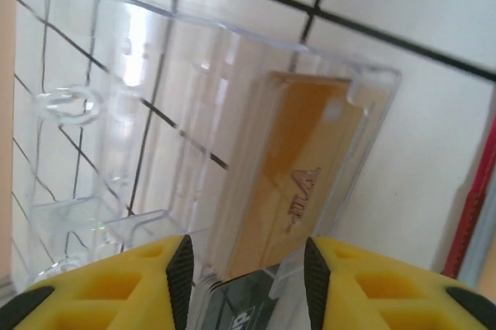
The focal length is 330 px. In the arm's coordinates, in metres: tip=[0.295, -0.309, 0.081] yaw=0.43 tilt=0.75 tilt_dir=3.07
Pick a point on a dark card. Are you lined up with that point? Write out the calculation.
Dark card: at (243, 305)
Going straight down, the gripper lands at: (343, 195)
Gap right in the picture ≈ -0.038 m
Gap up in the picture ≈ -0.057 m
Picture right, in the arm's axes = (cos(yaw), sin(yaw)) = (cos(0.43), sin(0.43)) = (0.909, 0.417)
Picture up, in the arm's axes = (-sin(yaw), cos(yaw)) = (-0.417, 0.909)
Move = gap right × picture right + gap up × picture up = -0.038 × (0.909, 0.417) + (-0.057) × (-0.417, 0.909) = (-0.011, -0.068) m
New position = tip + move = (0.295, -0.309) + (-0.011, -0.068) = (0.284, -0.377) m
Length of the move = √((-0.011)² + (-0.068)²) = 0.069 m
Lined up (within 0.02 m)? 0.069 ≥ 0.02, so no
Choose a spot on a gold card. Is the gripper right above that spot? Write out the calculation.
Gold card: at (305, 172)
Going straight down, the gripper lands at: (343, 195)
Gap right in the picture ≈ -0.005 m
Gap up in the picture ≈ 0.015 m
Picture right, in the arm's axes = (cos(yaw), sin(yaw)) = (cos(0.43), sin(0.43)) = (0.909, 0.417)
Picture up, in the arm's axes = (-sin(yaw), cos(yaw)) = (-0.417, 0.909)
Move = gap right × picture right + gap up × picture up = -0.005 × (0.909, 0.417) + 0.015 × (-0.417, 0.909) = (-0.011, 0.012) m
New position = tip + move = (0.295, -0.309) + (-0.011, 0.012) = (0.284, -0.297) m
Length of the move = √((-0.011)² + 0.012²) = 0.016 m
Lined up (within 0.02 m)? 0.016 < 0.02, so yes
